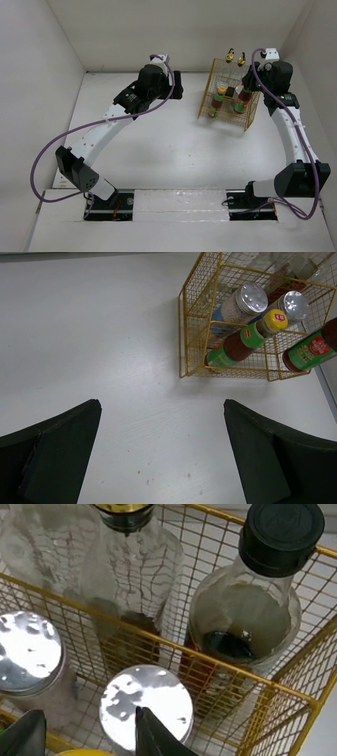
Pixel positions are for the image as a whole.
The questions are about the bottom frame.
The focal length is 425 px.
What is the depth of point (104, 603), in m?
0.269
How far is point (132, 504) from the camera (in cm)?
17.5
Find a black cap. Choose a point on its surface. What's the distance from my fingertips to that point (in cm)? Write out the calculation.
Where the fingertips would meet: pixel (90, 717), depth ≈ 14.9 cm
Black cap: pixel (280, 532), depth ≈ 16.9 cm
Forward = object depth - fingertip depth = 16.9 - 14.9 = 2.0 cm
Right of the fingertips ≈ 7.6 cm
Down from the fingertips ≈ -7.2 cm
Total distance = √(forward² + right² + down²) = √(2.0² + 7.6² + (-7.2)²) = 10.7 cm
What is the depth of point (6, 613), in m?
0.284
